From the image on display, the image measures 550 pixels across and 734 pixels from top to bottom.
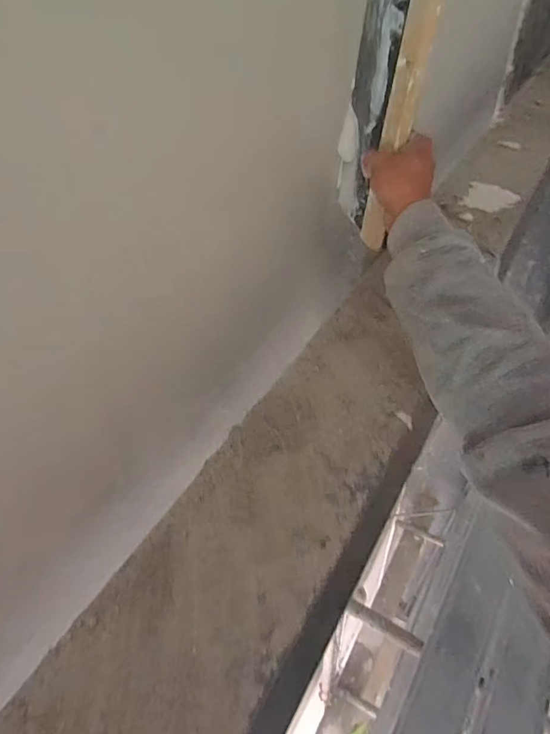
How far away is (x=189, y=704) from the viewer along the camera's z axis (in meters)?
0.31

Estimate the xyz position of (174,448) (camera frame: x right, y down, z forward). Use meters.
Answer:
(-0.129, 0.104, 0.590)

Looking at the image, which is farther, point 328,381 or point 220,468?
point 328,381

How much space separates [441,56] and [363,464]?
172.3 cm

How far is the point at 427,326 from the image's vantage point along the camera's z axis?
0.38 metres

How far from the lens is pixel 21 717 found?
0.30 metres

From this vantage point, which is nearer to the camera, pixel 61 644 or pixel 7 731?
pixel 7 731

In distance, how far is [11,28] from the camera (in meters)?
0.38

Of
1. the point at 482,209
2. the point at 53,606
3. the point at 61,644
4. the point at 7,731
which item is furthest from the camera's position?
the point at 482,209

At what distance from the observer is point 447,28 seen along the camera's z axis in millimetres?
1537

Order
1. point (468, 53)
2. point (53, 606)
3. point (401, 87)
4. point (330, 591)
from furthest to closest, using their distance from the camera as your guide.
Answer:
point (468, 53) > point (330, 591) > point (53, 606) > point (401, 87)

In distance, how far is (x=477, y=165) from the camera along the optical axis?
2.808 feet

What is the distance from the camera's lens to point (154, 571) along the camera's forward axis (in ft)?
1.21

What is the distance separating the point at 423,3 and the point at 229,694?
1.759ft

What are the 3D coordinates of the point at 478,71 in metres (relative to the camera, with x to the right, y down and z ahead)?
(0.689, -1.000, 1.539)

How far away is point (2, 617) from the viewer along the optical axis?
17.93 inches

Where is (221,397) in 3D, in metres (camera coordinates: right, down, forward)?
(-0.075, 0.042, 0.643)

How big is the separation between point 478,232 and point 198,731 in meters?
0.69

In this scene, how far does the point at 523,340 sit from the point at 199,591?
30.2 centimetres

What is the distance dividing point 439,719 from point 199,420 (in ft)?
3.82

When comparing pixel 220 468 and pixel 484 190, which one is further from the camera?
pixel 484 190

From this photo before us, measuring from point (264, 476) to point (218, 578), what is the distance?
0.10 meters

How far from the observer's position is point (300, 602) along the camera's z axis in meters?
0.34
